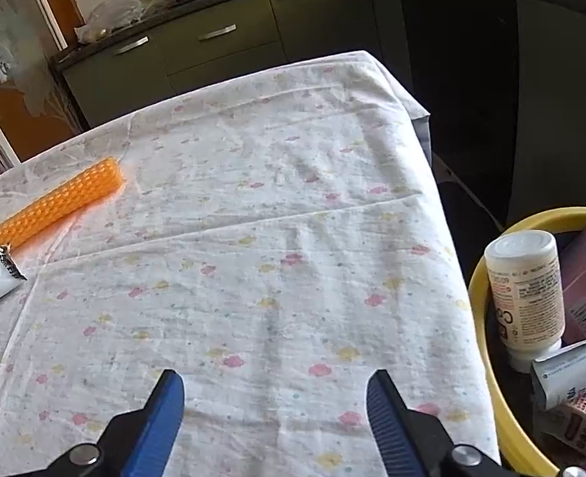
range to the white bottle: 19.4 cm
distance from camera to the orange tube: 30.6 cm
